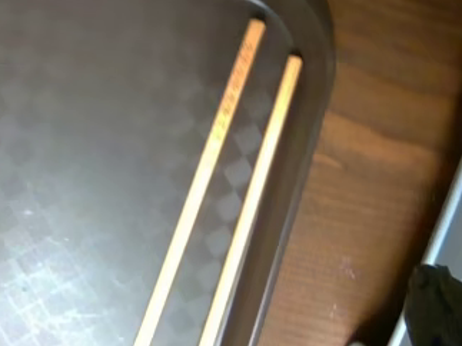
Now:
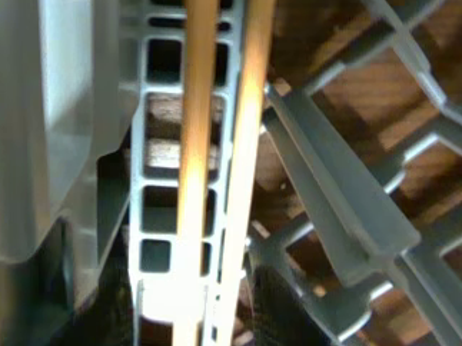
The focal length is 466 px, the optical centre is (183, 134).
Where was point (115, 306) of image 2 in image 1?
on the gripper
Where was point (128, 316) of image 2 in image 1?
on the gripper
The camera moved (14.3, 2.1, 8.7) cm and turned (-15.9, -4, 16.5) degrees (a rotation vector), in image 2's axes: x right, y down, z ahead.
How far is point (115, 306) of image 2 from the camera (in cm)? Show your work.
Same point in image 1: it moves with the camera, so can't triangulate
Depth by eye ≈ 7.5 cm
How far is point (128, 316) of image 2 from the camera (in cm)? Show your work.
Same point in image 1: it moves with the camera, so can't triangulate
Depth by eye ≈ 8.3 cm
